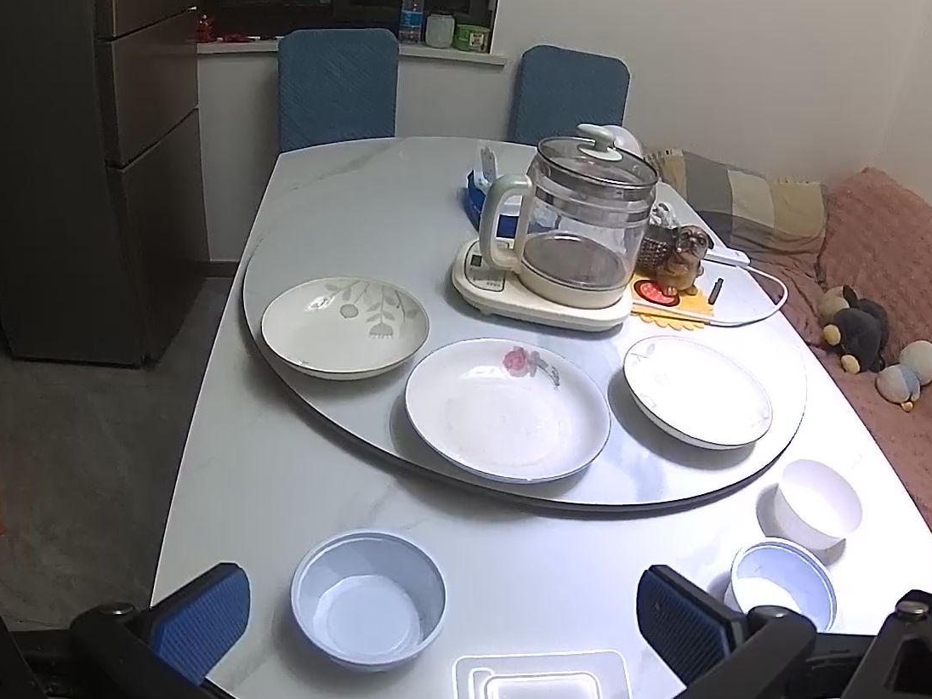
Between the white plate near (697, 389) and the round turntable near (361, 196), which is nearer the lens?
The white plate

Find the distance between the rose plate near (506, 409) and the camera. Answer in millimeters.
656 mm

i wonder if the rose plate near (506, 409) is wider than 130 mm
Yep

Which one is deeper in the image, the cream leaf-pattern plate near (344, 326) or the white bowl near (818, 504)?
The cream leaf-pattern plate

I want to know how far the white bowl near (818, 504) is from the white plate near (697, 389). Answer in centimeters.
21.1 cm

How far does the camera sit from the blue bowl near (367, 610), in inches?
20.6 in

